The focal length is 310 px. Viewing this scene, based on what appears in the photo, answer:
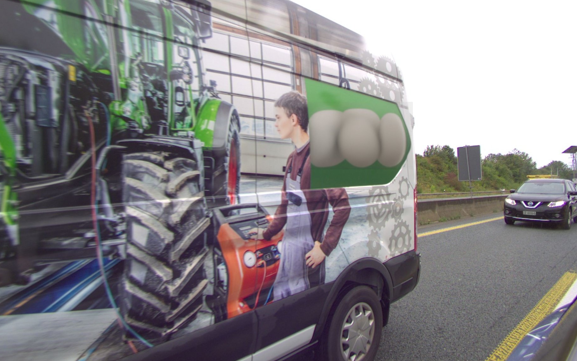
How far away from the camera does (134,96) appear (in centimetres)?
131

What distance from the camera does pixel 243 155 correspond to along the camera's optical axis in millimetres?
1557

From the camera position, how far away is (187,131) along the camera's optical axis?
1.36 m

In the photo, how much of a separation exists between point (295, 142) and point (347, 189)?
19.0 inches

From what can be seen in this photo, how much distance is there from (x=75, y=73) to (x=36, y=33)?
188 mm

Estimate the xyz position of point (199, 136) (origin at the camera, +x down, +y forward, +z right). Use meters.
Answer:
(-0.21, 1.60, -0.45)

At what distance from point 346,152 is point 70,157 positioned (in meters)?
1.58

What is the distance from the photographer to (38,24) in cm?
113

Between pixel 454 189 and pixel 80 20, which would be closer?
pixel 80 20

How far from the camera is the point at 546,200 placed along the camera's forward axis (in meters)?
10.6

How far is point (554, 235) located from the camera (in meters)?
8.84

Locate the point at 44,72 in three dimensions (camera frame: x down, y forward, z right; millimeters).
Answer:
(-370, 1103, -870)

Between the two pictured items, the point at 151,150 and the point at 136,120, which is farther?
the point at 151,150

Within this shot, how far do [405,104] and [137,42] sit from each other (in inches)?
94.7

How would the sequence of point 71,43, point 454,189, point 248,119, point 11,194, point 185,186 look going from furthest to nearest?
point 454,189
point 248,119
point 185,186
point 71,43
point 11,194

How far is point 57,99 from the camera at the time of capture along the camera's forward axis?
46.9 inches

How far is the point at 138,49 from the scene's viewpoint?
4.65 ft

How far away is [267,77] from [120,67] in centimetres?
68

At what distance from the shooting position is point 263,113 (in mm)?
1601

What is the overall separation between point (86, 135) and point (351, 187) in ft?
5.47

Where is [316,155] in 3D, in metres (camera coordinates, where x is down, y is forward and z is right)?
(-0.14, 1.87, 0.16)

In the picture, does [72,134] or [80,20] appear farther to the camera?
[80,20]

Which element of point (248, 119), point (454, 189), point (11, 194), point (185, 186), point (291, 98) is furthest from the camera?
point (454, 189)
